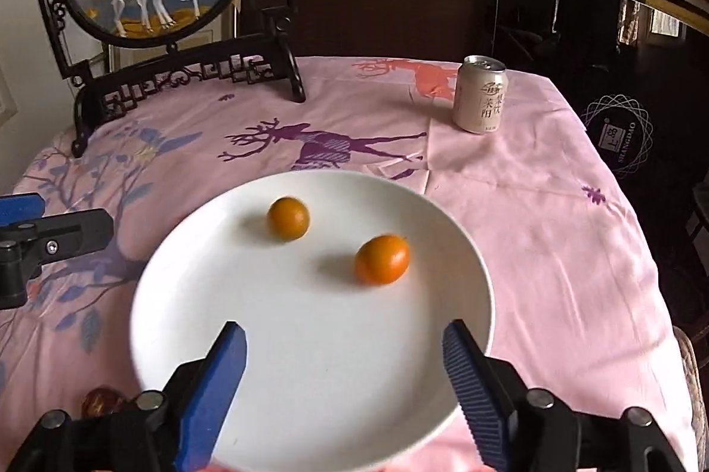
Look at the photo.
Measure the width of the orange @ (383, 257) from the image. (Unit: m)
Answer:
around 0.040 meters
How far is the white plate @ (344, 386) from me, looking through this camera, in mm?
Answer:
around 220 millimeters
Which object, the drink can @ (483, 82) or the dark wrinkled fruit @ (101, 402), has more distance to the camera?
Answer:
the drink can
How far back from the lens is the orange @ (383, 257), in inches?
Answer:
around 10.1 inches
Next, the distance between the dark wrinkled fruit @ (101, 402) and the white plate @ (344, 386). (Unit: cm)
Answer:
around 17.2 centimeters
